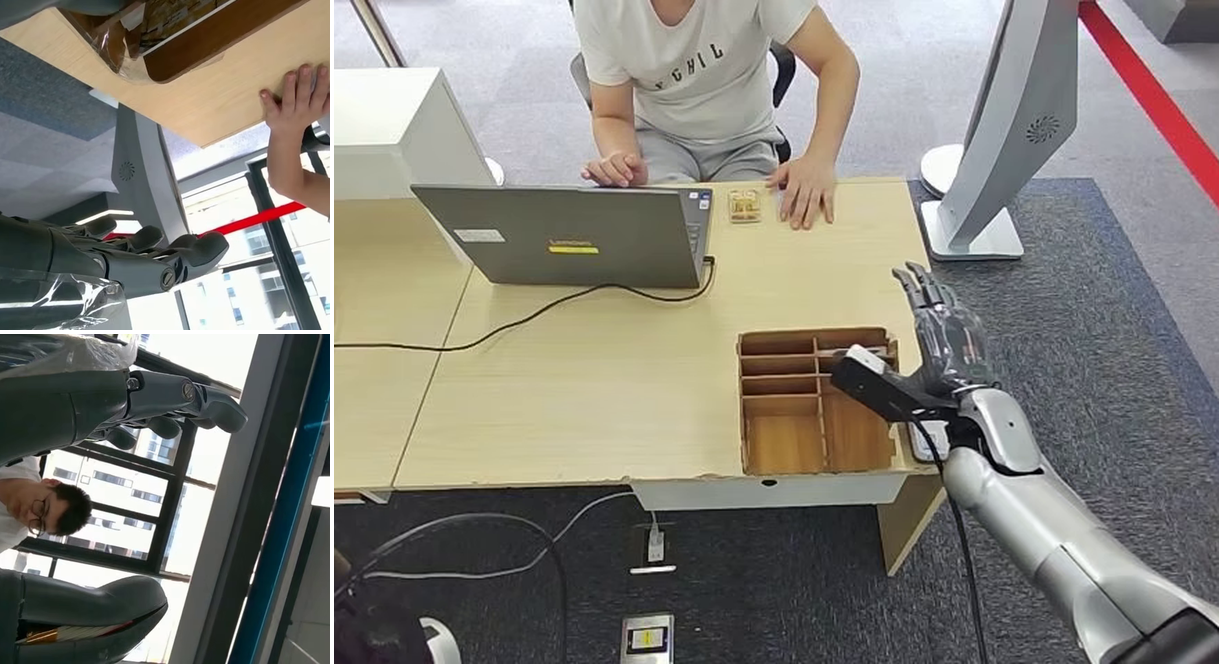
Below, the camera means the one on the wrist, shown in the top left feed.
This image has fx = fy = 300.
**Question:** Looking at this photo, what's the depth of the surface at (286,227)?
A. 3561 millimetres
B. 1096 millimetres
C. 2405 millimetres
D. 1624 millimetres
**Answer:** A

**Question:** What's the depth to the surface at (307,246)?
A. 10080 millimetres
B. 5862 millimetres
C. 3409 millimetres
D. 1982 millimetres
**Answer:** C

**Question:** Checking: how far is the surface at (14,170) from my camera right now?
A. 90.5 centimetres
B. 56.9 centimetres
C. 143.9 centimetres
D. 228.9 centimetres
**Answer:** D

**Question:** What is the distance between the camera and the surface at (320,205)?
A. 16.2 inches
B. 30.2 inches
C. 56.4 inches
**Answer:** B

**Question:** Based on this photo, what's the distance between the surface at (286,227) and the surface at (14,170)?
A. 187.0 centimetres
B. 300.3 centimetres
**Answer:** B

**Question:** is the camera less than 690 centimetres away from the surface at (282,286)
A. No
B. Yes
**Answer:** B

